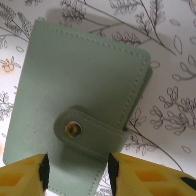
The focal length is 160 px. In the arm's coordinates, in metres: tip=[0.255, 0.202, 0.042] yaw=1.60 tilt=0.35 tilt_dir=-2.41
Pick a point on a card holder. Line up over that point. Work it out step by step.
Card holder: pixel (80, 82)
Going straight down, the gripper lands at: (80, 156)
Error right in the picture ~ 0.000 m
Error up in the picture ~ 0.045 m
Picture right, in the arm's axes = (cos(yaw), sin(yaw)) = (cos(1.60), sin(1.60)) = (-0.029, 1.000)
Picture up, in the arm's axes = (-sin(yaw), cos(yaw)) = (-1.000, -0.029)
Move = error right * picture right + error up * picture up = 0.000 * (-0.029, 1.000) + 0.045 * (-1.000, -0.029) = (-0.045, -0.001) m
New position = tip + move = (0.255, 0.202) + (-0.045, -0.001) = (0.210, 0.201) m
Length of the move = sqrt((-0.045)**2 + (-0.001)**2) = 0.045 m
Lined up before moving (within 0.02 m)? 0.045 >= 0.02, so no
